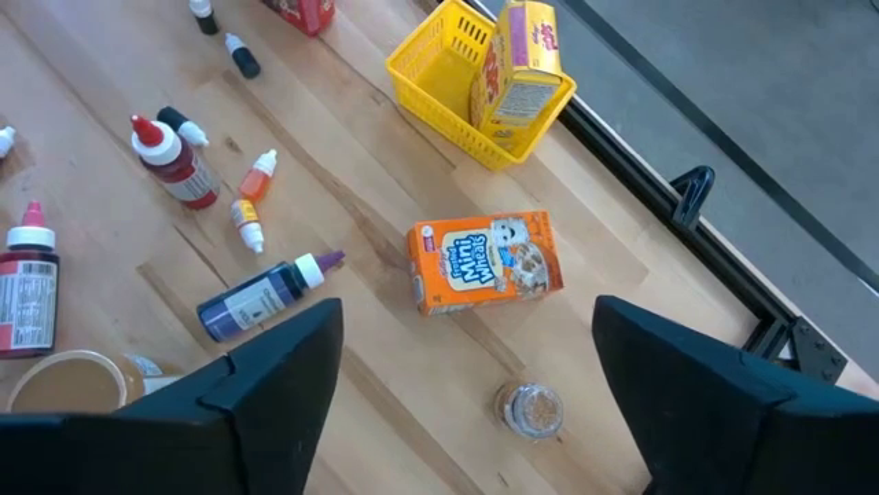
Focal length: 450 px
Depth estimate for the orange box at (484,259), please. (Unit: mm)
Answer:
376 millimetres.
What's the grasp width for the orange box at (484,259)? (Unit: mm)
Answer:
roughly 73 millimetres
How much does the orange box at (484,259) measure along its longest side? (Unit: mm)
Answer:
Best guess, 123 millimetres.
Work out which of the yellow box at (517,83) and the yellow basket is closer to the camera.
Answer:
The closer one is the yellow box.
